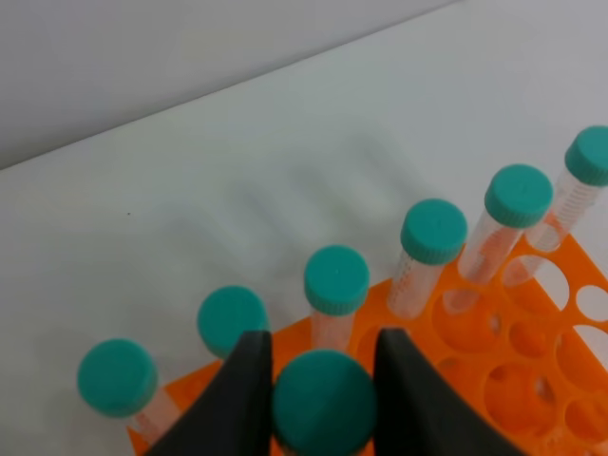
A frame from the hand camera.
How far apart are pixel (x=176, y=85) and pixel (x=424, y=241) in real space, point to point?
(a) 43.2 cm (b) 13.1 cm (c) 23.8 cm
(c)
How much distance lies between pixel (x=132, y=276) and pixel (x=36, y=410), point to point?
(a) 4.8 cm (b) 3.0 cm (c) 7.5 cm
(c)
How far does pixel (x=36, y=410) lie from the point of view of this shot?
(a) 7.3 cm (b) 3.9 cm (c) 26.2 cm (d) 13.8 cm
(c)
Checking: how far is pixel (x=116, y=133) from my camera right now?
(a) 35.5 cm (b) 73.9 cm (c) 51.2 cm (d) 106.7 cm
(a)
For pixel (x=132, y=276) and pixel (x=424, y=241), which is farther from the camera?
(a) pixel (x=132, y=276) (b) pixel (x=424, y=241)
(a)
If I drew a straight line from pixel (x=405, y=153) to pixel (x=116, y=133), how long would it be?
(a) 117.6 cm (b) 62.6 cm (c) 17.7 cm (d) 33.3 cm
(c)
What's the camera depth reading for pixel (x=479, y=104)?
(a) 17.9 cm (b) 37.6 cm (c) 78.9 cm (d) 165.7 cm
(b)
